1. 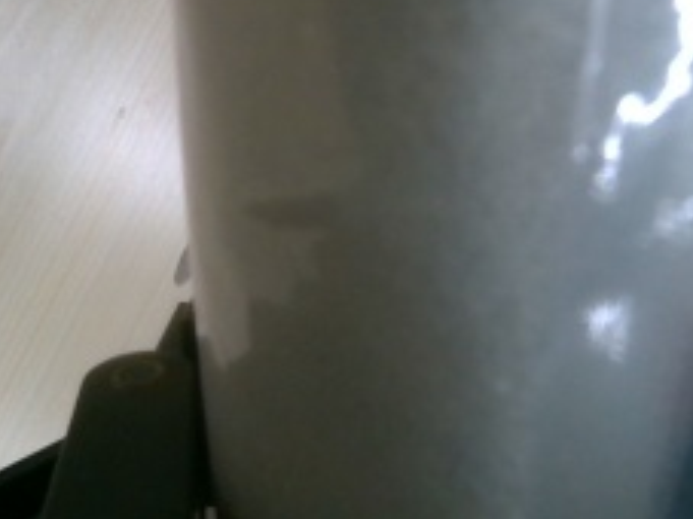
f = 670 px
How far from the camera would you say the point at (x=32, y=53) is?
8.9 in.
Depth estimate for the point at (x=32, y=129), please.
Maybe 9.7 in.
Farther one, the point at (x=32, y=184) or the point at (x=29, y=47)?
The point at (x=32, y=184), I'd say.
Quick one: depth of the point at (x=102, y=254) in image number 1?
The camera is 14.0 in from the point at (x=102, y=254) in image number 1.
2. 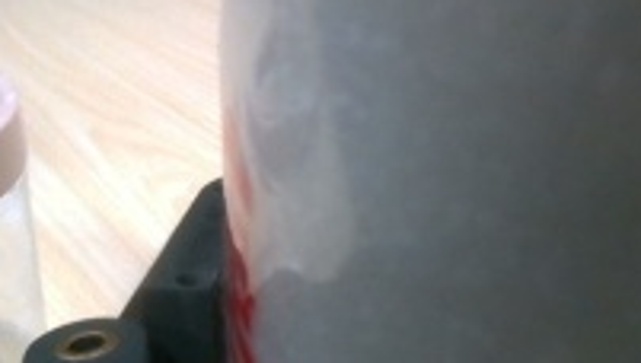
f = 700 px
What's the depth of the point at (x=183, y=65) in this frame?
The camera is 17.8 in from the point at (x=183, y=65).
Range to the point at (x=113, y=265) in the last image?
I'd say 10.6 in.
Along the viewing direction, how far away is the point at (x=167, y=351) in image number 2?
Roughly 2.9 in.
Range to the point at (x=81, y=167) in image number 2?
That's 13.1 in.
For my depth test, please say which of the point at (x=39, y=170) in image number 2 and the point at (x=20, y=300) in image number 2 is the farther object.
Looks like the point at (x=39, y=170) in image number 2.
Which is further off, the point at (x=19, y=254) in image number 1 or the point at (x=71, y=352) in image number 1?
The point at (x=71, y=352) in image number 1 is further.
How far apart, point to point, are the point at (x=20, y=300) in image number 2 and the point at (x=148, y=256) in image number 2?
Best guess: 3.5 in.
